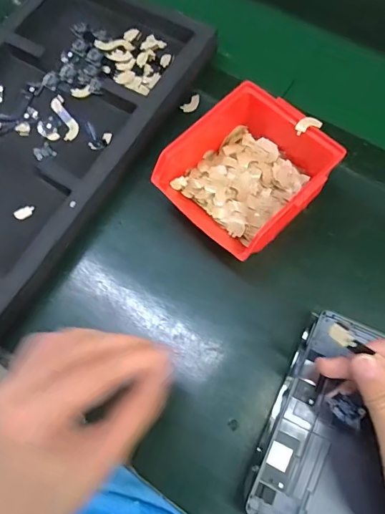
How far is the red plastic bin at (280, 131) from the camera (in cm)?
38.8
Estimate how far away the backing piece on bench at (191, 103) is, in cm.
46.3
